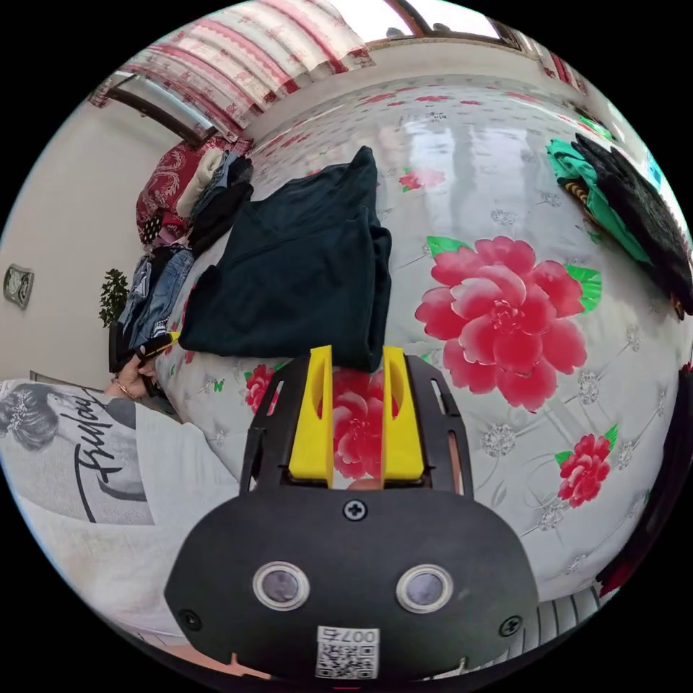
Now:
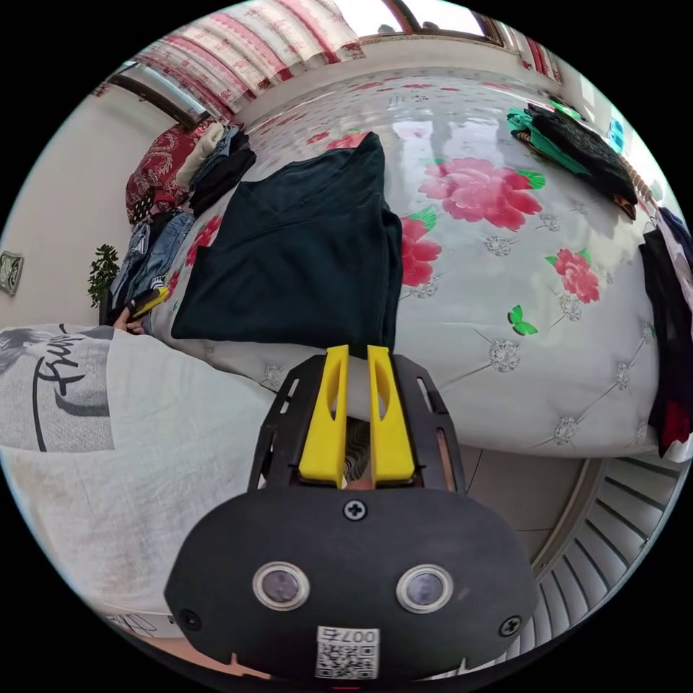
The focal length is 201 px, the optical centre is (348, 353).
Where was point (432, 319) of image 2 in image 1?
hidden
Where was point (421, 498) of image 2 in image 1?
on the gripper
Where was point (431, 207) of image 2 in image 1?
[427, 356]
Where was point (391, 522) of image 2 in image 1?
on the gripper
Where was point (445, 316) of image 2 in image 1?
hidden
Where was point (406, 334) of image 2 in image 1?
hidden
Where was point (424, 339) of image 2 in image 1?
hidden
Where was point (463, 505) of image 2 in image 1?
on the gripper
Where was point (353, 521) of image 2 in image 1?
on the gripper
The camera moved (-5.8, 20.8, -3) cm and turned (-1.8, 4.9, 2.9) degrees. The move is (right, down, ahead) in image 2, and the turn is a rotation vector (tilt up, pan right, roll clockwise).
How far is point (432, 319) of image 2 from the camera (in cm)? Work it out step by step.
Match in image 1: hidden, so can't triangulate
Depth ~ 21.0 cm
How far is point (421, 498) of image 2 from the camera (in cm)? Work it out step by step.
Match in image 1: it moves with the camera, so can't triangulate
Depth ~ 4.5 cm
